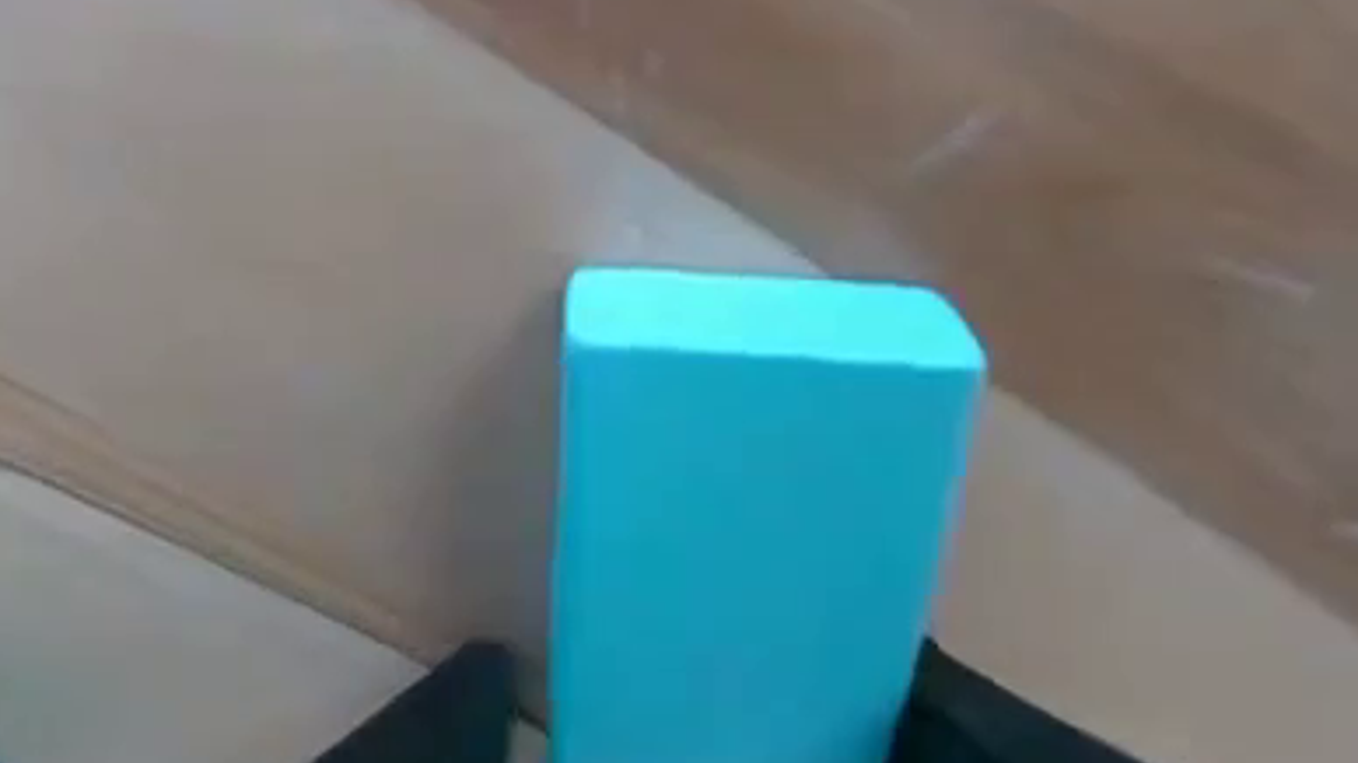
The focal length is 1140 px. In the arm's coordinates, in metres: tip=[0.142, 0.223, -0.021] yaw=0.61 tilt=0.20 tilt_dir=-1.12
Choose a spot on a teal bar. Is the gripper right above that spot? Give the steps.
Teal bar: pixel (747, 575)
Going straight down, the gripper lands at: (706, 687)
Error right in the image ≈ 0.002 m
Error up in the image ≈ 0.023 m
Image right, in the arm's axes = (cos(yaw), sin(yaw)) = (cos(0.61), sin(0.61)) = (0.820, 0.573)
Image up, in the arm's axes = (-sin(yaw), cos(yaw)) = (-0.573, 0.820)
Move = error right * image right + error up * image up = 0.002 * (0.820, 0.573) + 0.023 * (-0.573, 0.820) = (-0.012, 0.020) m
Goal = tip + move = (0.142, 0.223) + (-0.012, 0.020) = (0.130, 0.243) m
Distance to move = sqrt((-0.012)^2 + 0.020^2) = 0.023 m
Lined up (within 0.02 m)? 0.023 >= 0.02, so no
